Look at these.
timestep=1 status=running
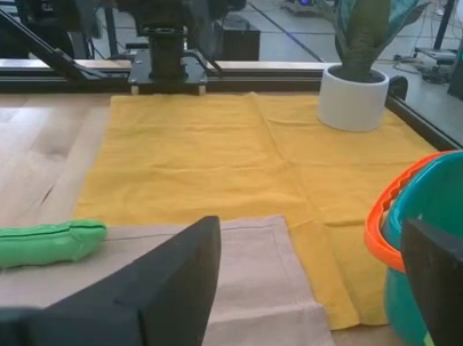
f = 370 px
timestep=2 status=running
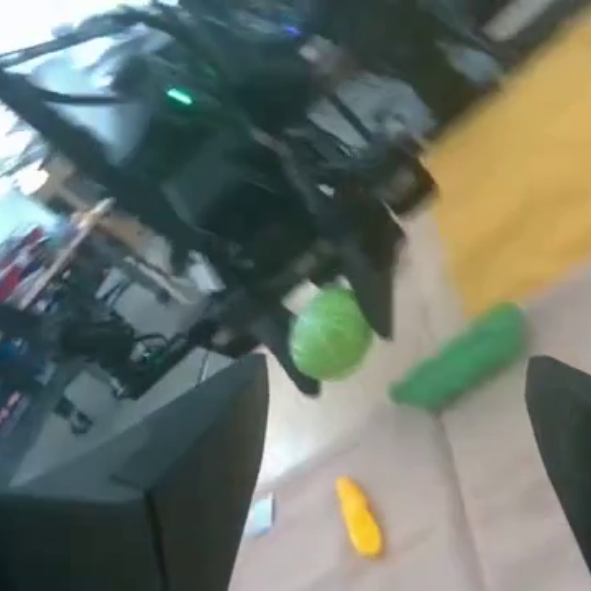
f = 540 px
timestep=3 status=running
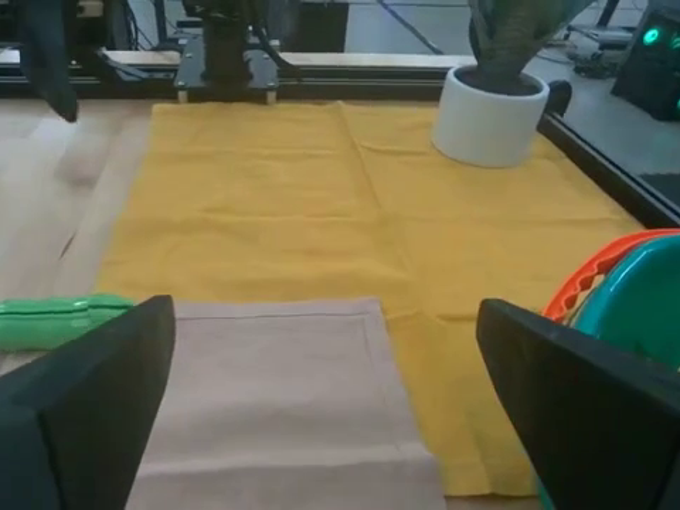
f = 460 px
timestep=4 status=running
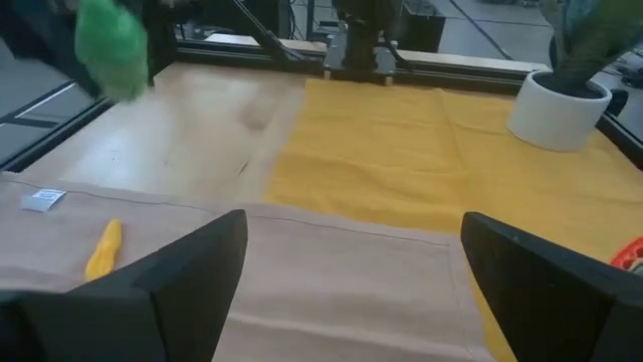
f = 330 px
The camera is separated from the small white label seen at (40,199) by 0.31 meters.
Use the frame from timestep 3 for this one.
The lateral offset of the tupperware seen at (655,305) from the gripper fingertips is 0.18 meters right.
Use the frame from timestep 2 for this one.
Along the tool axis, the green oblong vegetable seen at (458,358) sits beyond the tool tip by 0.19 meters.
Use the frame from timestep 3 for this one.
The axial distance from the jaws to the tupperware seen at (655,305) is 0.11 meters.
